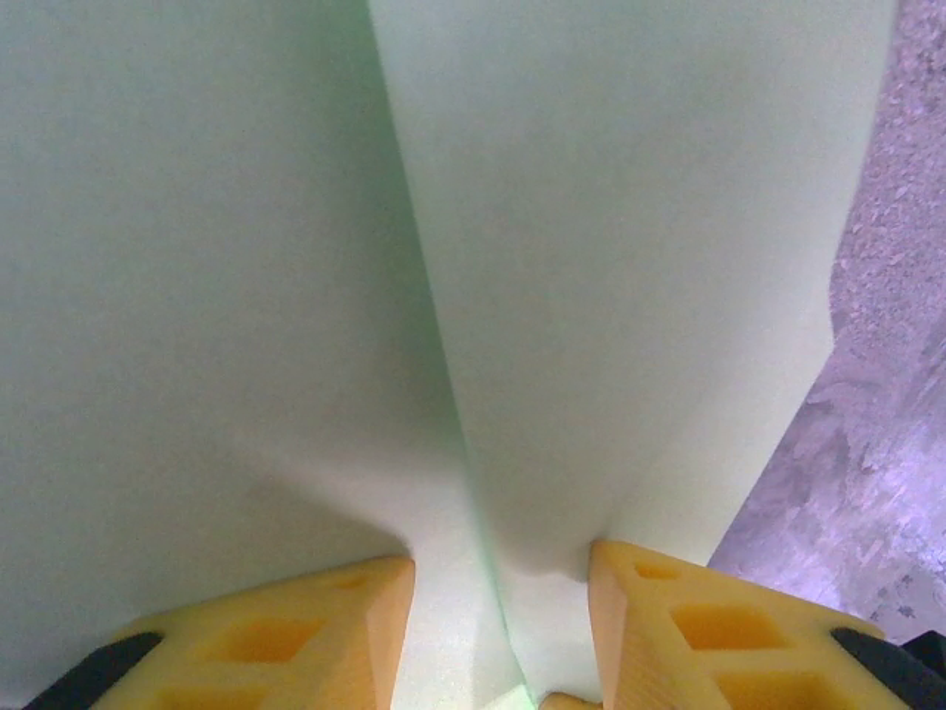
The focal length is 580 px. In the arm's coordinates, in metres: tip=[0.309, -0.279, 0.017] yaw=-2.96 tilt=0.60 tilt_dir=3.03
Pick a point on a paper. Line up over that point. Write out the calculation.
Paper: pixel (228, 383)
Going straight down, the gripper lands at: (466, 545)
Offset right in the picture ≈ -0.027 m
Offset up in the picture ≈ 0.047 m
Picture right, in the arm's axes = (cos(yaw), sin(yaw)) = (cos(-2.96), sin(-2.96)) = (-0.984, -0.181)
Picture up, in the arm's axes = (-sin(yaw), cos(yaw)) = (0.181, -0.984)
Move = offset right × picture right + offset up × picture up = -0.027 × (-0.984, -0.181) + 0.047 × (0.181, -0.984) = (0.035, -0.041) m
Target = tip + move = (0.309, -0.279) + (0.035, -0.041) = (0.344, -0.320) m
Length of the move = √(0.035² + (-0.041)²) = 0.054 m
Lined up before the move (within 0.02 m)? 0.054 ≥ 0.02, so no
